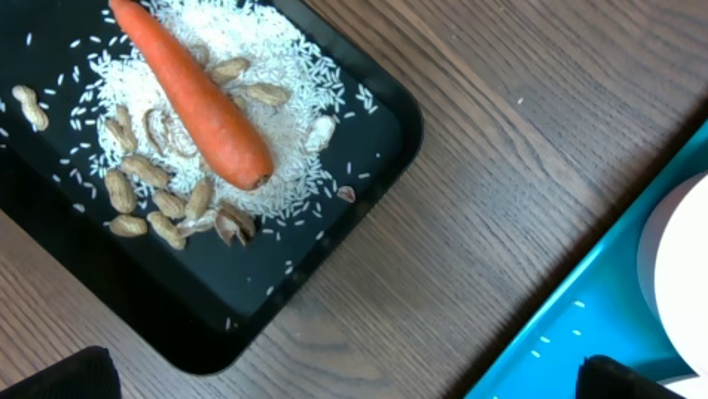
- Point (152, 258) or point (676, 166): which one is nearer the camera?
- Point (676, 166) is closest.
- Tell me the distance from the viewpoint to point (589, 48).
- Close to 10.2 inches.
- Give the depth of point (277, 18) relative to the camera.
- Point (277, 18) sits about 10.6 inches away.
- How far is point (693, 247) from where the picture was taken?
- Depth: 9.8 inches.
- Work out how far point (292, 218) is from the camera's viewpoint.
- 11.0 inches or so.
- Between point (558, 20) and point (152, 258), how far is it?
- The distance is about 10.5 inches.
